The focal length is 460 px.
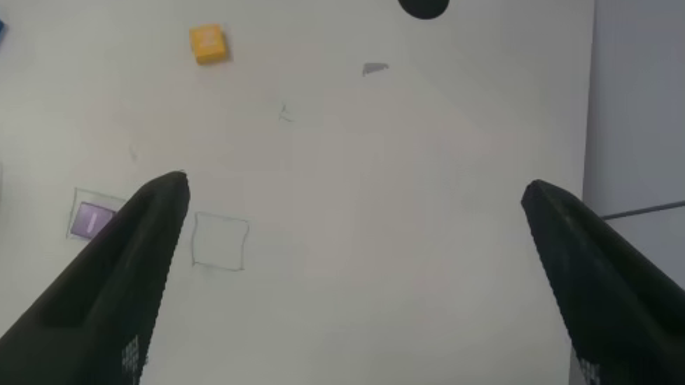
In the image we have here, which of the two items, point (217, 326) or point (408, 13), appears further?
point (408, 13)

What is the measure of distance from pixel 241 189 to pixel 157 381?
7.40 inches

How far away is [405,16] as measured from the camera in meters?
0.49

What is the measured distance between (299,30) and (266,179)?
160 mm

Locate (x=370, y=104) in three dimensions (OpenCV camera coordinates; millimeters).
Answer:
(28, -90, 470)

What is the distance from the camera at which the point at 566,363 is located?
1.502 feet

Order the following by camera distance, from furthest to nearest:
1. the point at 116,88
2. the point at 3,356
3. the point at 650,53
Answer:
1. the point at 650,53
2. the point at 116,88
3. the point at 3,356

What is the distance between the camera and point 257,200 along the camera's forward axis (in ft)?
1.42

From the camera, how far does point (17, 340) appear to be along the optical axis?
7.7cm

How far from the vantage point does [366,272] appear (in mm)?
439

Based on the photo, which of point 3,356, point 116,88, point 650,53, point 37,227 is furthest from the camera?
point 650,53

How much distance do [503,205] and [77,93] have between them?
433 millimetres

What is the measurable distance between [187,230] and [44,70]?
0.20m

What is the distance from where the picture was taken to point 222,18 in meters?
0.46

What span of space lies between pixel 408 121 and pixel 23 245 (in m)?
0.38

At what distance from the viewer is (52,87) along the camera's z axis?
1.364ft

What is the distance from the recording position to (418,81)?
19.07 inches

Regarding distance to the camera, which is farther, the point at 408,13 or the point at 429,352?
the point at 408,13

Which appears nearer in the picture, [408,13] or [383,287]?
[383,287]

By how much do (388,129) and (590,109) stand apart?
0.785 ft

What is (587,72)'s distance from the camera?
0.52 metres

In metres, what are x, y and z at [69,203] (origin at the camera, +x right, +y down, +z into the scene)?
(-0.249, 0.010, 0.400)

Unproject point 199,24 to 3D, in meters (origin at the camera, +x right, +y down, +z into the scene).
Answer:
(-0.143, -0.167, 0.452)
